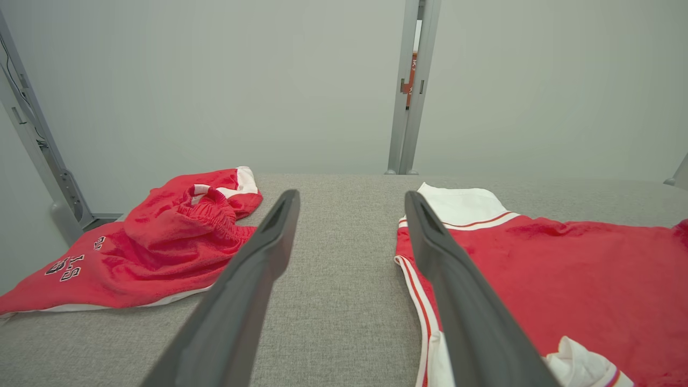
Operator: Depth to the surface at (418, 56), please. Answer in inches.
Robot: 26.0 in
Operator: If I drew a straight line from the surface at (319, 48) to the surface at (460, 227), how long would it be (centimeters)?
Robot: 54.6 cm
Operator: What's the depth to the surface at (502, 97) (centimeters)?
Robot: 71.1 cm
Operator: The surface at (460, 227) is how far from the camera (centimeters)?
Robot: 32.3 cm
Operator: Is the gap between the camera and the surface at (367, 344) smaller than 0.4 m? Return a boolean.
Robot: true
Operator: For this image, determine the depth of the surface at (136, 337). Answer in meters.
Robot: 0.204 m
